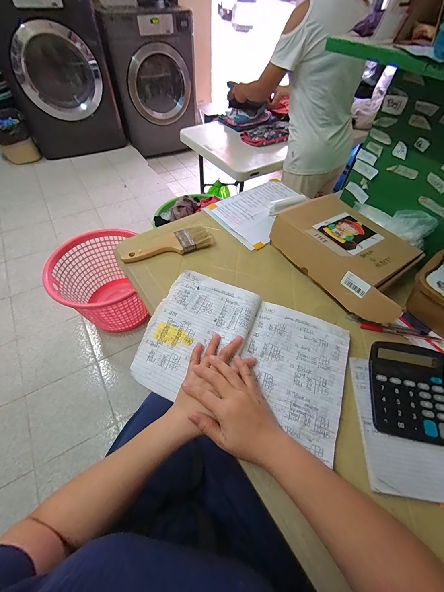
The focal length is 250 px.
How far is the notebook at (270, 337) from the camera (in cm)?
46.2
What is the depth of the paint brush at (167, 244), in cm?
61.2
